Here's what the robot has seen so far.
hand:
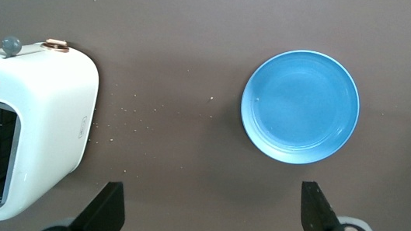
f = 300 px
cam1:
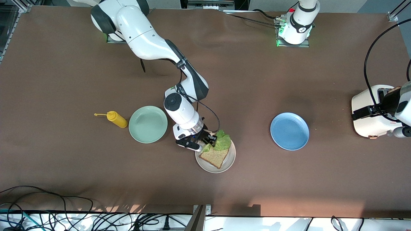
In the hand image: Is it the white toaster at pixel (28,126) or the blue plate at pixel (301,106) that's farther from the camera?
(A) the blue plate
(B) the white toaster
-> A
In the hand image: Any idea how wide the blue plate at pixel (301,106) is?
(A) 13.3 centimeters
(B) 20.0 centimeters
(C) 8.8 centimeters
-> B
